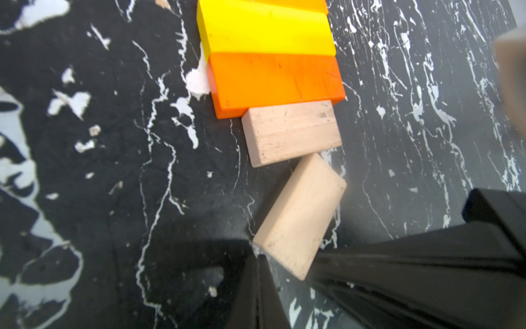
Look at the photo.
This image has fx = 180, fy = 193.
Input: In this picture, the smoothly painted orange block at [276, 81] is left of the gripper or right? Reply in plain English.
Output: To line up with the smoothly painted orange block at [276, 81], the gripper must shift right.
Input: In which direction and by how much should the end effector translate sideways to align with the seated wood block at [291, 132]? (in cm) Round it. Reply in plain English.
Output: The left/right displacement of the seated wood block at [291, 132] relative to the tool tip is 2 cm to the right.
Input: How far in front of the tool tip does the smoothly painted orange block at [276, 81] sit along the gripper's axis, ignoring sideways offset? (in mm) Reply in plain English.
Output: To be level with the smoothly painted orange block at [276, 81], the gripper must still advance 49 mm.
